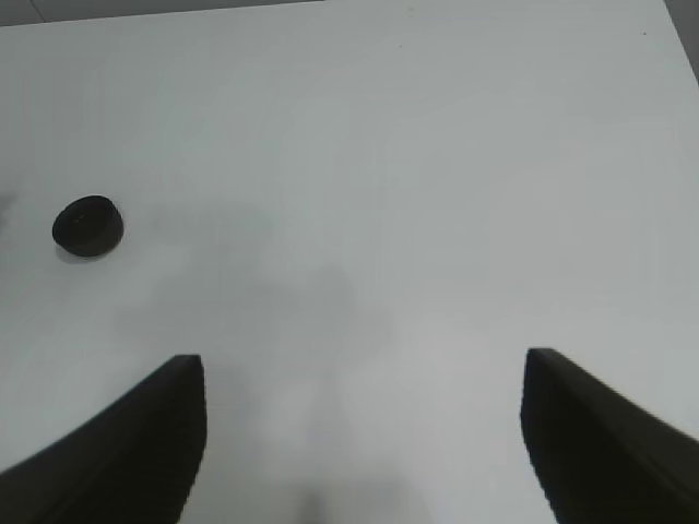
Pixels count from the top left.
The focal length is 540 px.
Depth estimate for the point located at (x=89, y=226), please. Use cm. Just the number.
42.1
depth of pixel (x=606, y=425)
Use cm. Just the number.
8.5
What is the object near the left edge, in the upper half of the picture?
It is a small, round black object that looks like a short cylinder or a cap.
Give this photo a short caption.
Gripper over a nearly empty table
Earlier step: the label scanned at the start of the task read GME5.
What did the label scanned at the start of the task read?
The label read GME5.
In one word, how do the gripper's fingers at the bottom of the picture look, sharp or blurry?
Blurry
Quick one: depth of pixel (x=281, y=473) (cm)? Just the number.
32.8
Please compute the straight-line distance between pixel (x=262, y=492) and the point located at (x=89, y=226). Use cm. Just the number.
23.8
